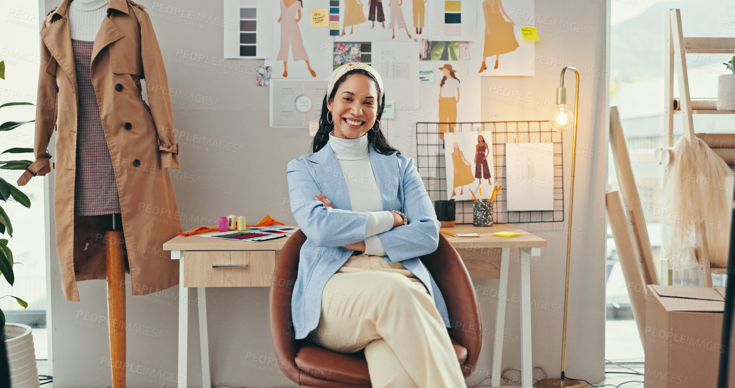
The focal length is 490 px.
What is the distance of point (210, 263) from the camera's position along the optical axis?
180cm

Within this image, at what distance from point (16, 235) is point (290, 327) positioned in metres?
1.84

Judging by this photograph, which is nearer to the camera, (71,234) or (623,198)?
(71,234)

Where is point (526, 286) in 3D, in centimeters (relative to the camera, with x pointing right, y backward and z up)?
(63, -191, -36)

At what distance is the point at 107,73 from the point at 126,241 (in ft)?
2.11

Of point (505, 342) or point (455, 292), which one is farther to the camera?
point (505, 342)

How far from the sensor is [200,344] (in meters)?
2.28

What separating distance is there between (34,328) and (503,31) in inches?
113

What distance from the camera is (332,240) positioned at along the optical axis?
4.91 ft

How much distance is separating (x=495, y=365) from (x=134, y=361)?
1707 mm

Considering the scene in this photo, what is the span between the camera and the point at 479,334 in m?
1.45

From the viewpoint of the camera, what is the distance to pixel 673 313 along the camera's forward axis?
1746mm

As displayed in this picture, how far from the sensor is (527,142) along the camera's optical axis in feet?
7.66

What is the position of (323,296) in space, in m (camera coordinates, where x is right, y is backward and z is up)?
(-0.13, -1.43, -0.30)

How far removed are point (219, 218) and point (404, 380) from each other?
4.24ft

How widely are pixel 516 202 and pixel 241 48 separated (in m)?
1.47

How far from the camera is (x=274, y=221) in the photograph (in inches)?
89.2

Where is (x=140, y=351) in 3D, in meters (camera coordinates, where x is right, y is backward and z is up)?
(-1.08, -2.30, -0.75)

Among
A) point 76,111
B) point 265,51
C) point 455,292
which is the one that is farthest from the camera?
point 265,51

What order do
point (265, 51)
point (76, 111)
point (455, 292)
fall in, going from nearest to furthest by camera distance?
point (455, 292), point (76, 111), point (265, 51)

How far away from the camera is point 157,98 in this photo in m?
1.91

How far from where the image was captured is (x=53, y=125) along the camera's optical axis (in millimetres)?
1913

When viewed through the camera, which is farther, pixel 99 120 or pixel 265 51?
pixel 265 51
